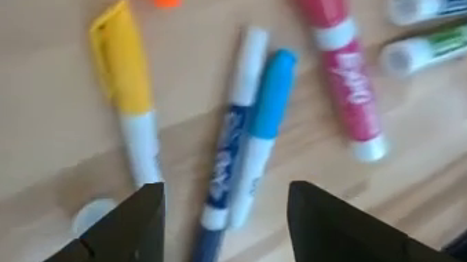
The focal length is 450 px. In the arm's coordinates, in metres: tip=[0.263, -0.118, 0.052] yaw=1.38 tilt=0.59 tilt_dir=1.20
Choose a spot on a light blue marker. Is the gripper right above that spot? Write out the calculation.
Light blue marker: at (259, 137)
Where the gripper would land: (125, 120)
Error right in the image ≈ 0.060 m
Error up in the image ≈ -0.022 m
Image right, in the arm's axes = (cos(yaw), sin(yaw)) = (cos(1.38), sin(1.38)) = (0.190, 0.982)
Image up, in the arm's axes = (-sin(yaw), cos(yaw)) = (-0.982, 0.190)
Move = error right · image right + error up · image up = 0.060 · (0.190, 0.982) + (-0.022) · (-0.982, 0.190) = (0.033, 0.055) m
Target = tip + move = (0.263, -0.118) + (0.033, 0.055) = (0.296, -0.063) m
Distance to move = √(0.033² + 0.055²) = 0.064 m
Lined up (within 0.02 m)? 0.064 ≥ 0.02, so no
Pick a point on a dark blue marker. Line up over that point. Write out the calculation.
Dark blue marker: at (229, 170)
Where the gripper would land: (125, 120)
Error right in the image ≈ 0.046 m
Error up in the image ≈ -0.035 m
Image right, in the arm's axes = (cos(yaw), sin(yaw)) = (cos(1.38), sin(1.38)) = (0.190, 0.982)
Image up, in the arm's axes = (-sin(yaw), cos(yaw)) = (-0.982, 0.190)
Move = error right · image right + error up · image up = 0.046 · (0.190, 0.982) + (-0.035) · (-0.982, 0.190) = (0.043, 0.039) m
Target = tip + move = (0.263, -0.118) + (0.043, 0.039) = (0.306, -0.079) m
Distance to move = √(0.043² + 0.039²) = 0.058 m
Lined up to begin with (within 0.02 m)? 0.058 ≥ 0.02, so no
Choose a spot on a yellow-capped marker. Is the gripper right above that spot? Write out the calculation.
Yellow-capped marker: at (126, 82)
Where the gripper would land: (125, 120)
Error right in the image ≈ 0.000 m
Error up in the image ≈ 0.014 m
Image right, in the arm's axes = (cos(yaw), sin(yaw)) = (cos(1.38), sin(1.38)) = (0.190, 0.982)
Image up, in the arm's axes = (-sin(yaw), cos(yaw)) = (-0.982, 0.190)
Move = error right · image right + error up · image up = 0.000 · (0.190, 0.982) + 0.014 · (-0.982, 0.190) = (-0.014, 0.003) m
Target = tip + move = (0.263, -0.118) + (-0.014, 0.003) = (0.249, -0.115) m
Distance to move = √((-0.014)² + 0.003²) = 0.014 m
Lined up (within 0.02 m)? 0.014 < 0.02, so yes
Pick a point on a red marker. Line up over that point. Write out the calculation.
Red marker: at (339, 61)
Where the gripper would land: (125, 120)
Error right in the image ≈ 0.097 m
Error up in the image ≈ 0.008 m
Image right, in the arm's axes = (cos(yaw), sin(yaw)) = (cos(1.38), sin(1.38)) = (0.190, 0.982)
Image up, in the arm's axes = (-sin(yaw), cos(yaw)) = (-0.982, 0.190)
Move = error right · image right + error up · image up = 0.097 · (0.190, 0.982) + 0.008 · (-0.982, 0.190) = (0.011, 0.097) m
Target = tip + move = (0.263, -0.118) + (0.011, 0.097) = (0.274, -0.021) m
Distance to move = √(0.011² + 0.097²) = 0.098 m
Lined up to begin with (within 0.02 m)? 0.098 ≥ 0.02, so no
